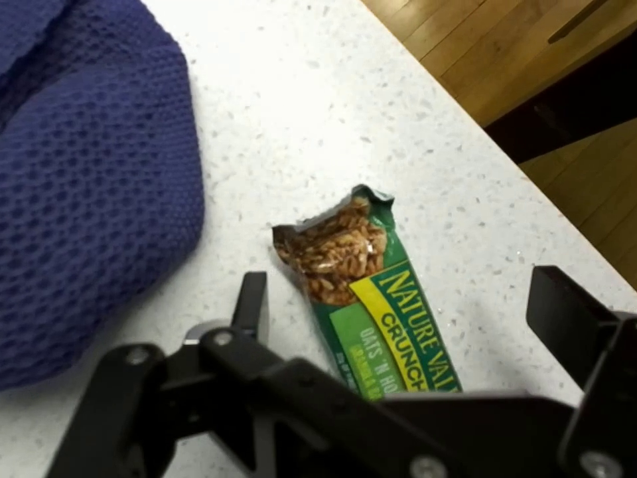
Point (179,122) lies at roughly nineteen centimetres from the camera.
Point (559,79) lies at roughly fifty-seven centimetres from the camera.
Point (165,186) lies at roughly eighteen centimetres from the camera.
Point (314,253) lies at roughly eighteen centimetres from the camera.
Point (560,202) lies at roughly one hundred thirteen centimetres from the camera.
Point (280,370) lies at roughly nine centimetres from the camera.
